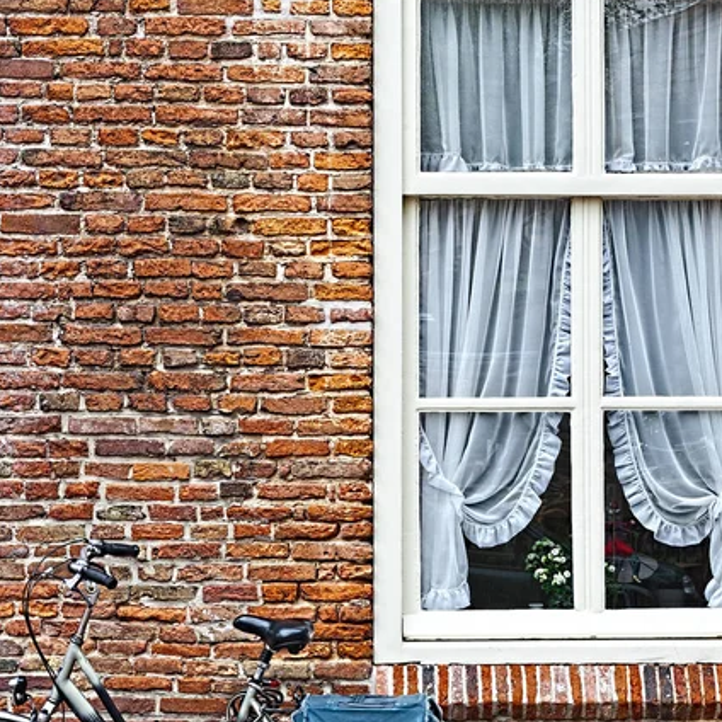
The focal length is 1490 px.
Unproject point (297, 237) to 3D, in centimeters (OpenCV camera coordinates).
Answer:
(-24, -47, 569)

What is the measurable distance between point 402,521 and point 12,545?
148 centimetres

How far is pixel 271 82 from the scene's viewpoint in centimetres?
572

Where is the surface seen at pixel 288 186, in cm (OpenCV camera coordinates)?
(-28, -66, 570)

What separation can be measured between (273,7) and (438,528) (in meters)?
2.09

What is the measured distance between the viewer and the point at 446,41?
5873 millimetres

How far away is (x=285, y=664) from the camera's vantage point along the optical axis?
559 cm

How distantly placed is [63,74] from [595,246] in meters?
2.13

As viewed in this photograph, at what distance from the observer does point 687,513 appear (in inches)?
230

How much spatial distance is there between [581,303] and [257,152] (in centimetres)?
138

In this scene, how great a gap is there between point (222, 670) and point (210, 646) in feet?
0.33

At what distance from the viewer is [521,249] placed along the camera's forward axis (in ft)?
19.2

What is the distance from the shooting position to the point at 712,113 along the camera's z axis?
5.90 meters

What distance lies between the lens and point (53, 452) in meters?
5.60

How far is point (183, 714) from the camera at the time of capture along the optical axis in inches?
219

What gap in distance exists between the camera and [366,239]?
5.69m

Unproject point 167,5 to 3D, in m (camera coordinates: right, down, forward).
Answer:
(-0.73, -1.35, 5.71)

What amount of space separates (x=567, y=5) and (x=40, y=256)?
7.38 ft
